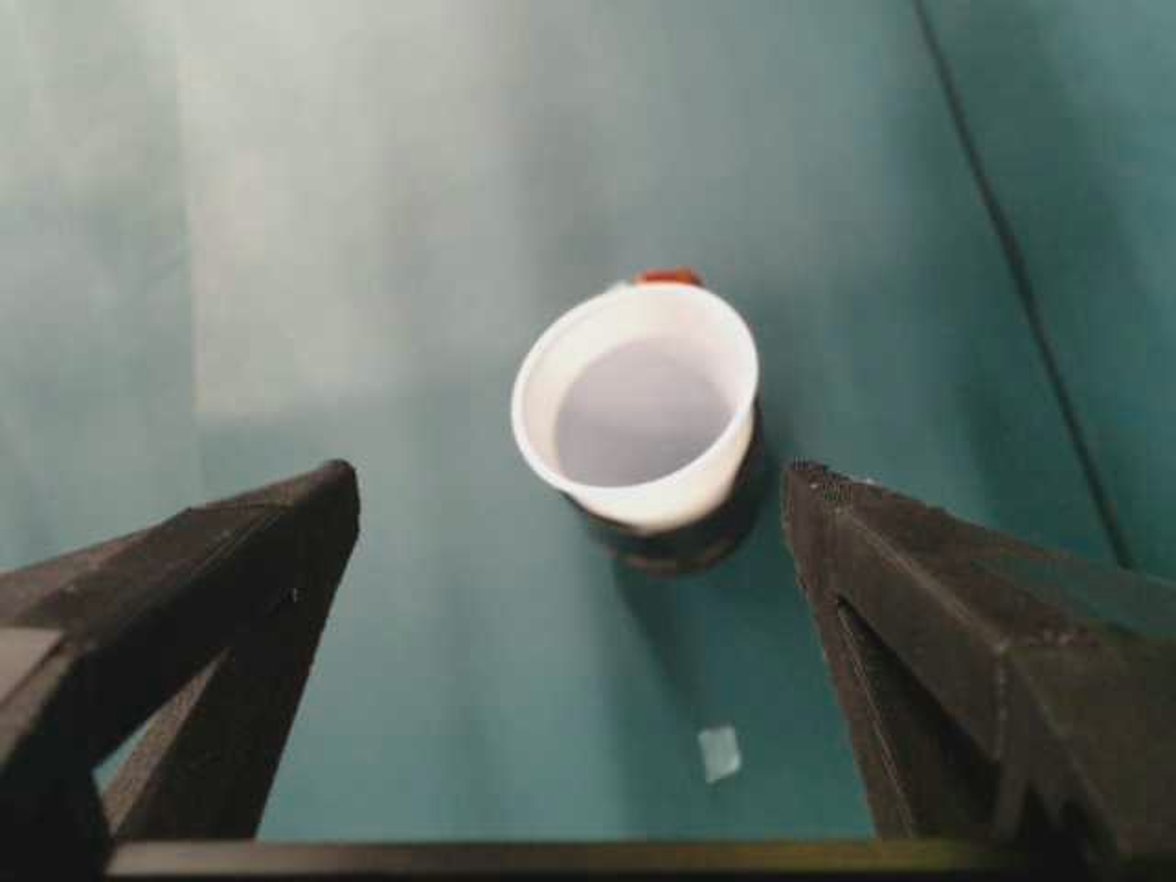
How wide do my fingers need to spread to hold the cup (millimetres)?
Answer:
The cup has a width of 89 mm.
